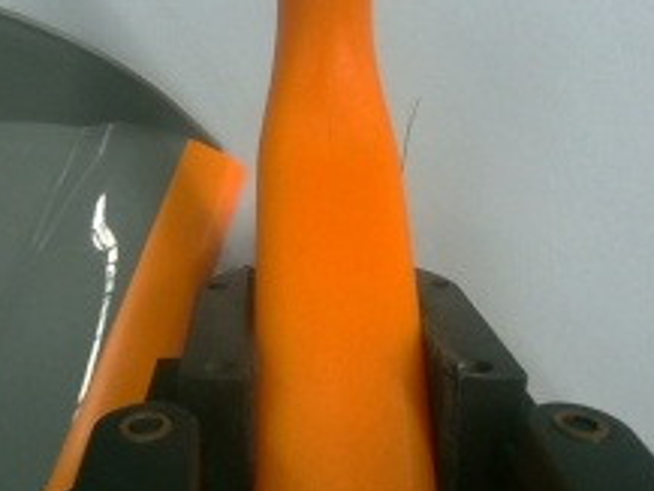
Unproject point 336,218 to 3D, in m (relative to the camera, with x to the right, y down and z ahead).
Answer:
(0.001, -0.004, 0.096)

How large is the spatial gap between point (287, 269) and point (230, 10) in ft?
0.42

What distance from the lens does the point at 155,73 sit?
0.18 metres

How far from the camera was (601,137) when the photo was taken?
0.20 m

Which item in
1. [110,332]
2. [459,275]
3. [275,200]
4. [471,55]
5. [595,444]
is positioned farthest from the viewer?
[471,55]

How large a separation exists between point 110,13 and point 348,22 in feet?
0.32

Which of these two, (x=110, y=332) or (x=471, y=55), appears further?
(x=471, y=55)

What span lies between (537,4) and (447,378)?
17.9 centimetres

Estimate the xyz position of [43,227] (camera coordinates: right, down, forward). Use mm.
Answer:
(-69, -4, 154)

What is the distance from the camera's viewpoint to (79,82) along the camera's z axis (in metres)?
0.17

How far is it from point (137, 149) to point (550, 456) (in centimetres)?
13.2

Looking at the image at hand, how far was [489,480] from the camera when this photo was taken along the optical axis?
0.08 meters

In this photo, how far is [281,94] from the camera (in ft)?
0.38

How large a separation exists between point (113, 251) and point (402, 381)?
0.313 feet

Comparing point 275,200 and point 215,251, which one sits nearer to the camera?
point 275,200

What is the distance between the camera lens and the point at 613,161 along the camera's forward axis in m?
0.20

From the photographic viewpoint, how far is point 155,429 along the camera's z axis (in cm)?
7.1

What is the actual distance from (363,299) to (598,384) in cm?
10.3

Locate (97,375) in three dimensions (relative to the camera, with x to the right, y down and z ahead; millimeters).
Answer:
(-46, 26, 126)

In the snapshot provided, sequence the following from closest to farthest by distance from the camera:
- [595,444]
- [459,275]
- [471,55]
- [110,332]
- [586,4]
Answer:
1. [595,444]
2. [110,332]
3. [459,275]
4. [471,55]
5. [586,4]

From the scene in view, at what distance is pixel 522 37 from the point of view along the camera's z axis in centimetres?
21.4

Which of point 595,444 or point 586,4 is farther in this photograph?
point 586,4

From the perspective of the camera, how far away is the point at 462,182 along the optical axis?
0.606 feet
